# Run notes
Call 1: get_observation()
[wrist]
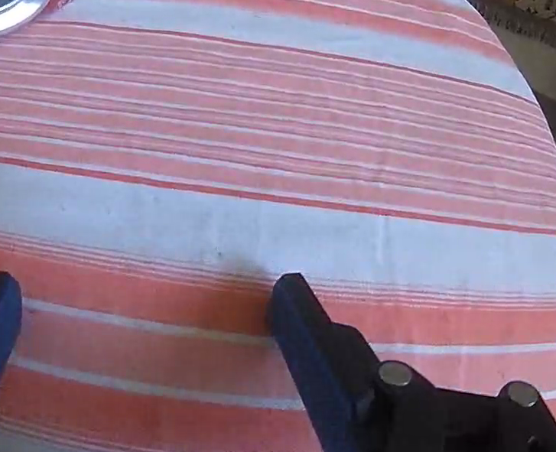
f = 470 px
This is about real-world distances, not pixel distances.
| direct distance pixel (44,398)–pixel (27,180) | 65 millimeters |
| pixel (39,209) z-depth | 118 millimeters |
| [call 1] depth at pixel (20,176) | 122 millimeters |
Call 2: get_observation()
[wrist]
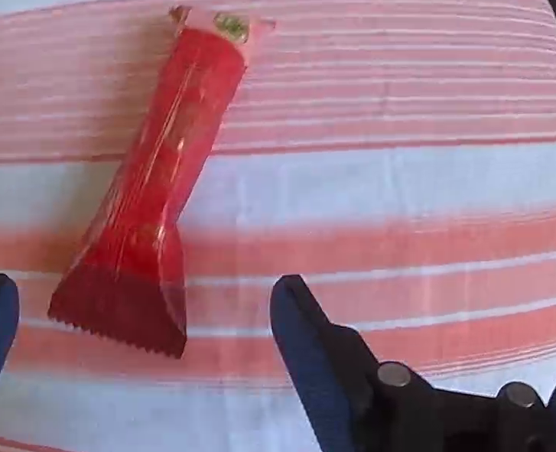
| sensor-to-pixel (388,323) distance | 148 millimeters |
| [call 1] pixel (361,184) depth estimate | 151 millimeters |
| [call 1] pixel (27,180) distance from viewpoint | 122 millimeters |
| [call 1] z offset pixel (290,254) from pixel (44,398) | 36 millimeters |
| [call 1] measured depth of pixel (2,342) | 89 millimeters |
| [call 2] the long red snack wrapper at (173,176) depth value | 135 millimeters |
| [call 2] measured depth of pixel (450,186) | 161 millimeters |
